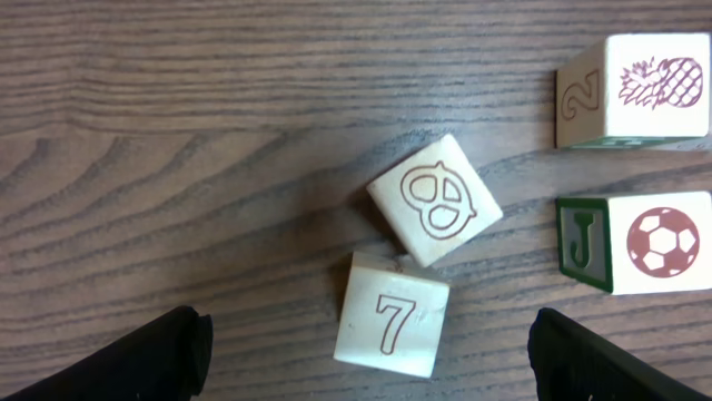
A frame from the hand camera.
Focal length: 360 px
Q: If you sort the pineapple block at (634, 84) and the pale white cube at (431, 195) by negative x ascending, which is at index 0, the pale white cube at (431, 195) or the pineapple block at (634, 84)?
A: the pineapple block
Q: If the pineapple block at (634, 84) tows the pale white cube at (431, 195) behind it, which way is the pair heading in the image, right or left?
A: right
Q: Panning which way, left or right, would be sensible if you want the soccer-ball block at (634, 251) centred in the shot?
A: right
